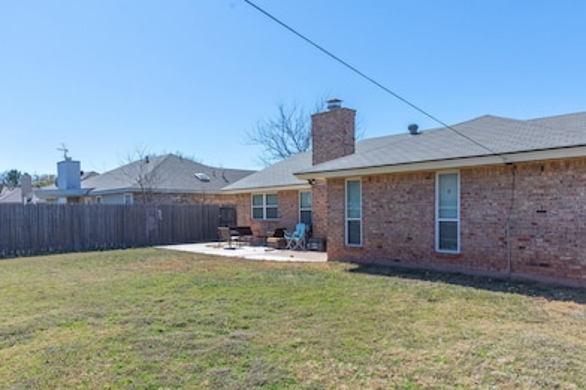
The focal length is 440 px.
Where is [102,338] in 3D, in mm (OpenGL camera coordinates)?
(-2234, -1684, -5032)

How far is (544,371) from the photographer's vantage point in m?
4.08

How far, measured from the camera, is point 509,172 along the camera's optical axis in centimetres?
918

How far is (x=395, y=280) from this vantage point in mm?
9123

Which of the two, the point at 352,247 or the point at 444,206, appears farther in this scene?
the point at 352,247

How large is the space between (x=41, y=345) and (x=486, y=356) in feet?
15.6

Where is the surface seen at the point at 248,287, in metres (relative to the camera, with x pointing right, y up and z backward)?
(-0.85, -1.77, -8.31)

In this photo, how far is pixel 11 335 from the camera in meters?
5.18

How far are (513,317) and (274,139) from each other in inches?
1252

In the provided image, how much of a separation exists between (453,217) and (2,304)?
8.94 meters

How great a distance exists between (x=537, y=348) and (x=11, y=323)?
6446mm

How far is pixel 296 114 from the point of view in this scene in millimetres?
36117

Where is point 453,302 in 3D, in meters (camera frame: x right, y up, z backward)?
(2.52, -1.71, -7.03)

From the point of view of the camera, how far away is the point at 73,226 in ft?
56.7

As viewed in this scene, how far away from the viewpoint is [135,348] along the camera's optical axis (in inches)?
183

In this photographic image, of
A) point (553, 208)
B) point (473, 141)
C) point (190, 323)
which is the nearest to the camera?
point (190, 323)

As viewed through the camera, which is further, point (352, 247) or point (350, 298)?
point (352, 247)

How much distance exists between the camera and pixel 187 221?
2050 centimetres

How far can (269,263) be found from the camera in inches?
472

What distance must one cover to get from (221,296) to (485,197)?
5.85 metres

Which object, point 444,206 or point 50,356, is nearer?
point 50,356

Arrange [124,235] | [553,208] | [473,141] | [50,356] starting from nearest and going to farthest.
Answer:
[50,356] → [553,208] → [473,141] → [124,235]

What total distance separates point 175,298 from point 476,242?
6.32m
